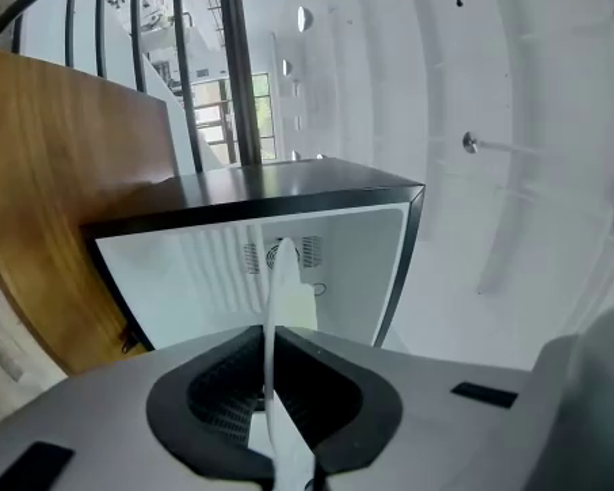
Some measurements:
Q: Point [447, 194] is further than point [119, 133] by how much?
(1) 336.9 cm
(2) 1612.1 cm
(3) 737.0 cm
(4) 3526.5 cm
A: 1
Q: Depth of point [106, 124] from the viewer?
(1) 31.0 cm
(2) 58.8 cm
(3) 16.3 cm
(4) 111.6 cm
A: 1
Q: Along the viewing direction, how far away is point [151, 308]?
(1) 22.7 cm
(2) 12.9 cm
(3) 40.1 cm
A: 3
Q: Measured from the camera, is point [393, 229] farther than point [376, 198]?
(1) No
(2) Yes
A: 2
Q: Depth to point [443, 159], please.
(1) 363.0 cm
(2) 195.2 cm
A: 1
Q: How far is point [393, 229] from point [447, 194]?
(1) 1636.1 cm
(2) 849.4 cm
(3) 3151.2 cm
(4) 441.0 cm
A: 4
